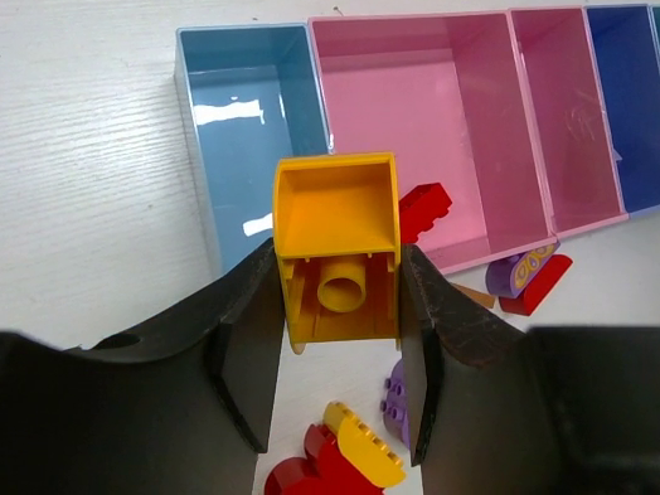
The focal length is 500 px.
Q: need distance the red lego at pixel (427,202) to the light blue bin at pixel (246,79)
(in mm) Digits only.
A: 153
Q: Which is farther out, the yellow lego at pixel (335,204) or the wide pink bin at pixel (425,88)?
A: wide pink bin
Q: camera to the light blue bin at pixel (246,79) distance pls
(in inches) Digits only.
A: 13.4
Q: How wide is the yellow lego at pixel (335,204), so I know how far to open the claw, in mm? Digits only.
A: 32
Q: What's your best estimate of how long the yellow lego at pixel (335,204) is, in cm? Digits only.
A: 5.5
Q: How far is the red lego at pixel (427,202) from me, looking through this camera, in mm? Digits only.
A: 352
